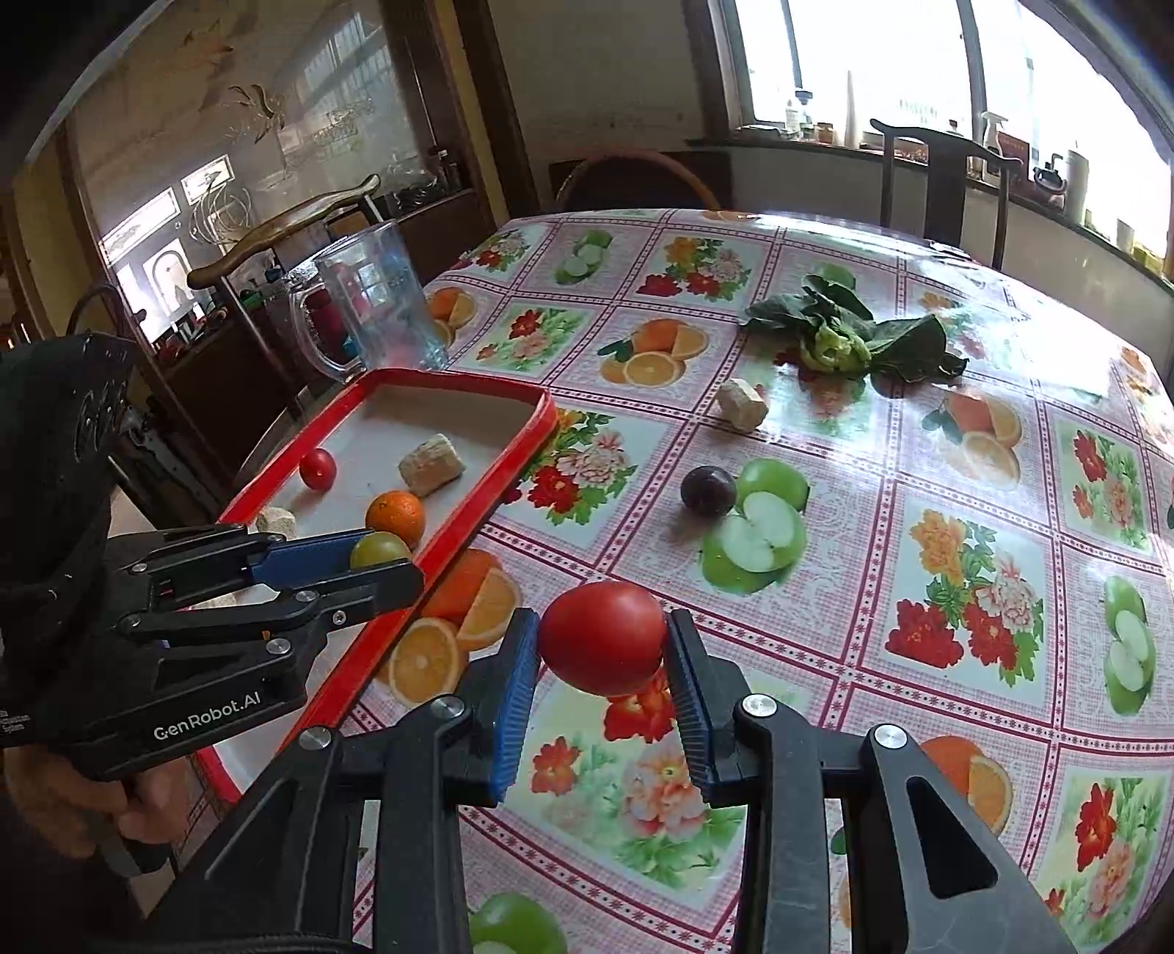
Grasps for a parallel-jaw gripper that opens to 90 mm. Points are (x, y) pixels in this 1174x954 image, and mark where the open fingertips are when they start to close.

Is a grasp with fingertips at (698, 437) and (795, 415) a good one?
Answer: Yes

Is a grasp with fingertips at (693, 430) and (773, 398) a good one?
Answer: Yes

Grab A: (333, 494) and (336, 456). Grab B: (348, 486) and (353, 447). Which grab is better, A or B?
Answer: A

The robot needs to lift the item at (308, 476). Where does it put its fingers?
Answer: [[304, 503], [346, 458]]

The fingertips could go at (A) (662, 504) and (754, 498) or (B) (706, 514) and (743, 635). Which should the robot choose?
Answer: A

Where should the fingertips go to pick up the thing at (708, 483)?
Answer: [[690, 551], [723, 458]]

